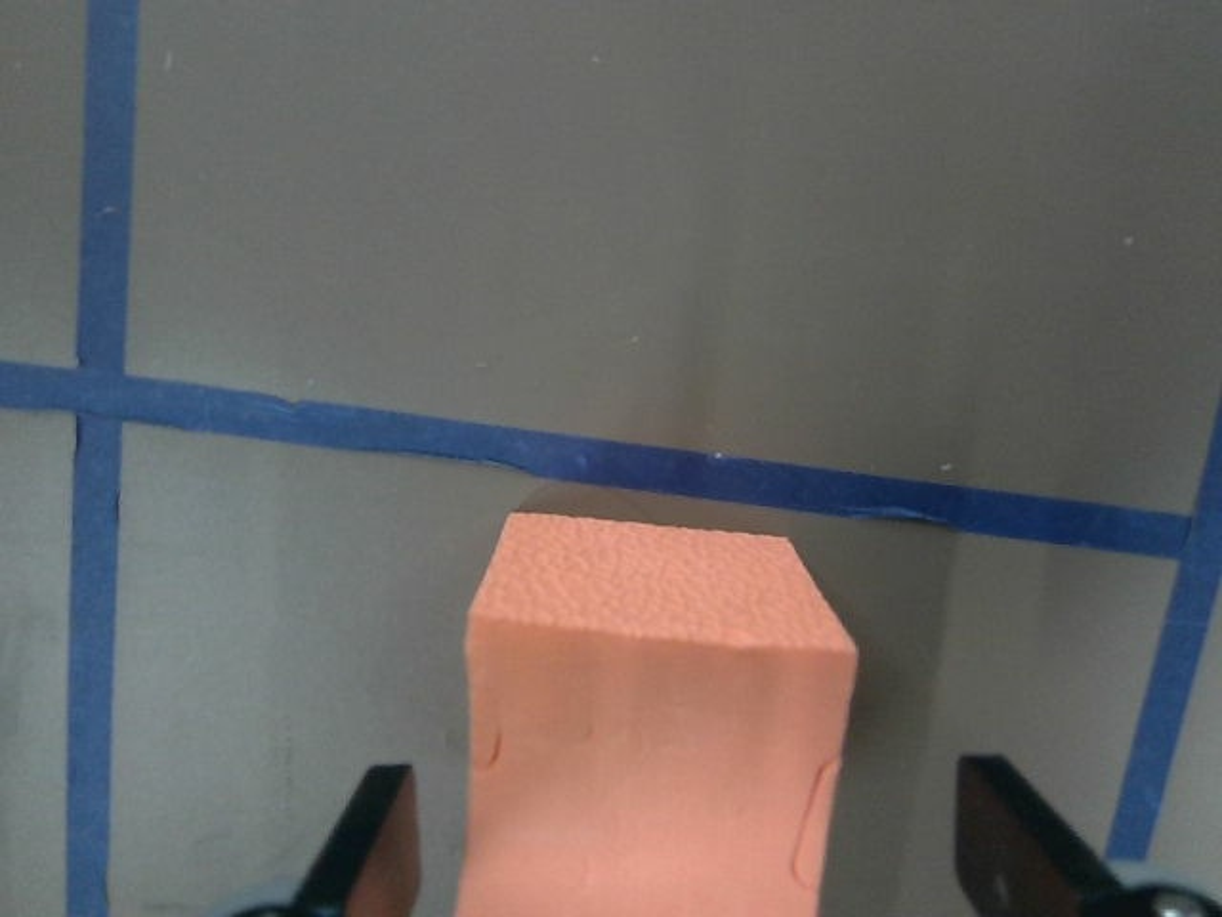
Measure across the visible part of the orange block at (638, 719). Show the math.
Actual size ≈ 5.6 cm
Endpoints: (469, 713), (846, 728)
Apparent size = √((846 − 469)² + (728 − 713)²) = 377 px
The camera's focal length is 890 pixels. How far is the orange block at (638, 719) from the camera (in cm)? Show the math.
Distance = focal length × actual size ÷ apparent size = 890 × 5.6 ÷ 377 = 13.2 cm
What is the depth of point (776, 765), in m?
0.133
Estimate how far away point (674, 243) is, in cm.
17.6
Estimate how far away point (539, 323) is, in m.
0.179
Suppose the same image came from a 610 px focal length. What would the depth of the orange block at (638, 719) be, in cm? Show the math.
Distance = focal length × actual size ÷ apparent size = 610 × 5.6 ÷ 377 = 9.1 cm
